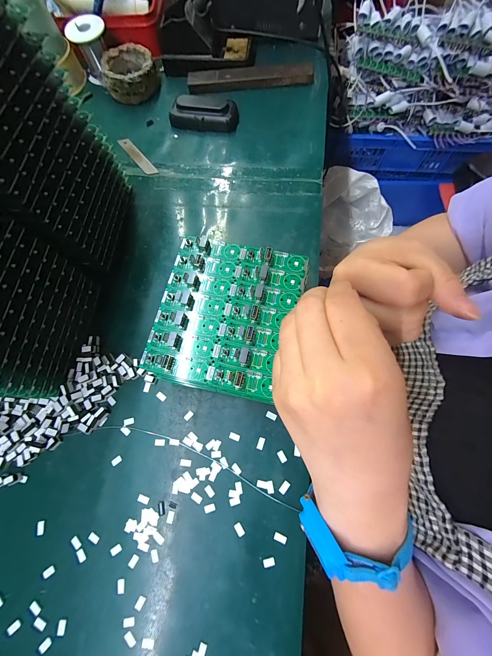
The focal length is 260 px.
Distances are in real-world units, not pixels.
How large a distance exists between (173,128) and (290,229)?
0.269m

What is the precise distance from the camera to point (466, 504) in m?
0.160

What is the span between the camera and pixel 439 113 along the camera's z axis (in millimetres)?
797

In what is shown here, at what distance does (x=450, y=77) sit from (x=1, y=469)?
4.209 feet

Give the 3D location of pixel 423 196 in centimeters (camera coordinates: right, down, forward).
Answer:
(67.5, -50.1, 99.8)

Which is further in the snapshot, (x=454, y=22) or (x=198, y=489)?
(x=454, y=22)

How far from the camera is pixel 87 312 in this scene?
348mm

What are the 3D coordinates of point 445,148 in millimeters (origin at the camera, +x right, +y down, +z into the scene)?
(638, -573, 839)

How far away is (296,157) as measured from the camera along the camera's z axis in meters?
0.396

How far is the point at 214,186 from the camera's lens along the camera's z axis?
1.298 ft

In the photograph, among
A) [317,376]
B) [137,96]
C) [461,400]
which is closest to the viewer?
[317,376]

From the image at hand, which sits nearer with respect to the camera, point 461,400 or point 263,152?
point 461,400

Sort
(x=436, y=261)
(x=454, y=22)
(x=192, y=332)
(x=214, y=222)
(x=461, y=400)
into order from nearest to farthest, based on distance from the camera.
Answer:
(x=436, y=261) < (x=461, y=400) < (x=192, y=332) < (x=214, y=222) < (x=454, y=22)

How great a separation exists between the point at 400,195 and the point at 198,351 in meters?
1.119

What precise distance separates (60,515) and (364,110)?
3.833ft

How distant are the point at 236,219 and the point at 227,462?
0.316 meters

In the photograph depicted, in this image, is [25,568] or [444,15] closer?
[25,568]

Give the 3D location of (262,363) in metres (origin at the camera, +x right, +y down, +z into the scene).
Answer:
(0.015, 0.034, 0.246)

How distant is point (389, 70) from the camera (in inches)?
29.94

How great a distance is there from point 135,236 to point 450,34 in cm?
102.5

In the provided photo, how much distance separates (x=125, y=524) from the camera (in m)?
0.273

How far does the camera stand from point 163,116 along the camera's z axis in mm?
437

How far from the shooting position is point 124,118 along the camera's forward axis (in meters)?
0.441
